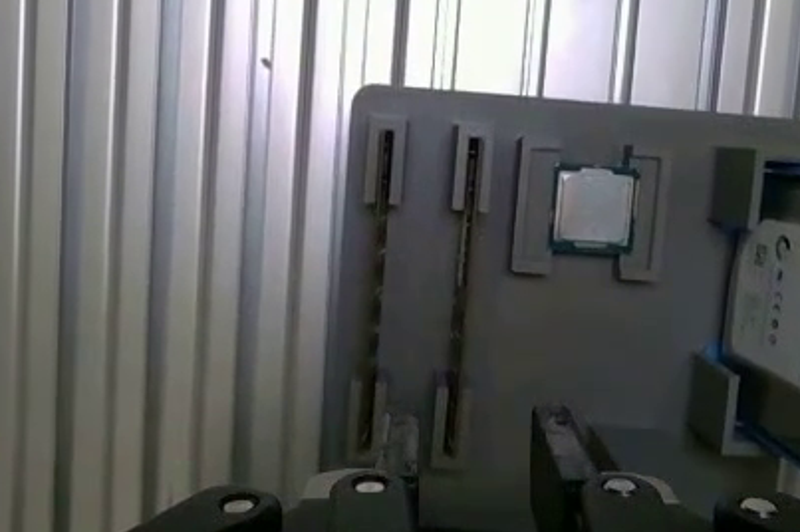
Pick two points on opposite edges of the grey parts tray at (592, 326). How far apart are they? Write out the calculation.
Actual span ≈ 17.1 cm
Opposite edges: (339, 285), (722, 321)
Span in the image = √((722 - 339)² + (321 - 285)²) = 385 px
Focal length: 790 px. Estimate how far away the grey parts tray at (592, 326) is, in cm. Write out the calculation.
Depth = focal length × actual span / span in the image = 790 × 17.1 / 385 = 35.1 cm
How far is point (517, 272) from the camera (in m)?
0.342
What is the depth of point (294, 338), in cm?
35.1
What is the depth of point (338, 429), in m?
0.345
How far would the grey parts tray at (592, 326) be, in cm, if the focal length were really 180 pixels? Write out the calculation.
Depth = focal length × actual span / span in the image = 180 × 17.1 / 385 = 8.0 cm
